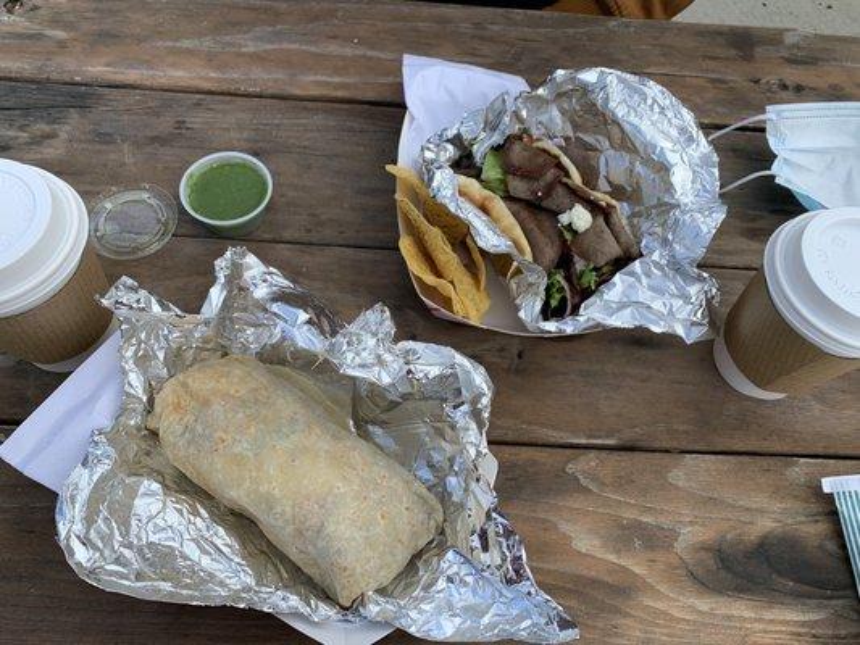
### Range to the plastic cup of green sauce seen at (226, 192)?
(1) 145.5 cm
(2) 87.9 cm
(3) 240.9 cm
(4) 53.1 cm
2

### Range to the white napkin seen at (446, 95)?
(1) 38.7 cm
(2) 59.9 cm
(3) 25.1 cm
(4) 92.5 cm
4

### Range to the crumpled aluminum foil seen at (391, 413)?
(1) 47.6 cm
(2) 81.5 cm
2

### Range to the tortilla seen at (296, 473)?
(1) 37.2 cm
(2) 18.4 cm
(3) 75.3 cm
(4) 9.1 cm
3

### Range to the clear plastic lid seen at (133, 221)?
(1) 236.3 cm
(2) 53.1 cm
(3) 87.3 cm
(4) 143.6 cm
3

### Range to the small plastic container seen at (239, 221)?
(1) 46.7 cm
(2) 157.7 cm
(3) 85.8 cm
3

